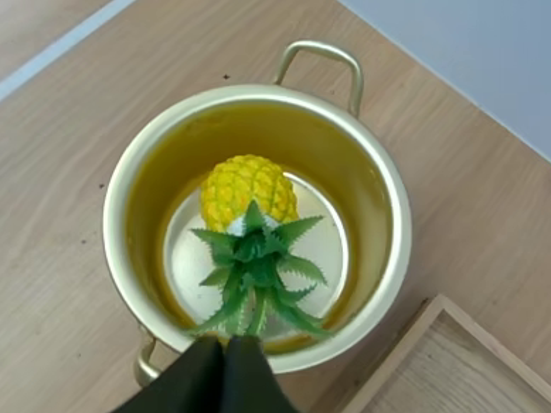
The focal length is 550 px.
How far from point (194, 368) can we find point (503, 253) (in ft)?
1.06

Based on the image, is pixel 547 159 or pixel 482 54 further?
pixel 547 159

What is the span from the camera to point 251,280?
0.960 feet

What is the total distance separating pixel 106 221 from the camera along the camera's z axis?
0.942ft

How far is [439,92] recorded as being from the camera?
41.7cm

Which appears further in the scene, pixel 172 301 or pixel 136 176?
pixel 172 301

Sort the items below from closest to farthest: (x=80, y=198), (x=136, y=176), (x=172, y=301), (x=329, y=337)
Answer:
(x=329, y=337) < (x=136, y=176) < (x=172, y=301) < (x=80, y=198)

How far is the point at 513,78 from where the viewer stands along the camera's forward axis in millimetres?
373

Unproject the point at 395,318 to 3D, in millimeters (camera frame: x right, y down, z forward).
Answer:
(77, 72, 350)

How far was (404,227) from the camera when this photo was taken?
11.67 inches

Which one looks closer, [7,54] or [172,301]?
[172,301]

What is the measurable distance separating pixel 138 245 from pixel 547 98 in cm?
28.2

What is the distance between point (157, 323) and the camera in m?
0.27

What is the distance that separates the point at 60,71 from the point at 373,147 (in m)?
0.24

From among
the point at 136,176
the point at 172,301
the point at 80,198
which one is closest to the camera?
the point at 136,176

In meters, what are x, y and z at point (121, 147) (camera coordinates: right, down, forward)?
(-0.106, -0.040, 0.381)

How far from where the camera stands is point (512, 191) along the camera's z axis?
39.1cm

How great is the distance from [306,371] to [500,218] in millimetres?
174

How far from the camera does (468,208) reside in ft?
1.26

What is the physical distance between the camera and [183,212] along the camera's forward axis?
35.8cm

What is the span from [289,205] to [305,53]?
15.7 centimetres

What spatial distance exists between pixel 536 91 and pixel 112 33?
12.09 inches

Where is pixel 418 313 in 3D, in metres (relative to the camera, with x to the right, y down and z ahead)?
(0.089, 0.067, 0.339)
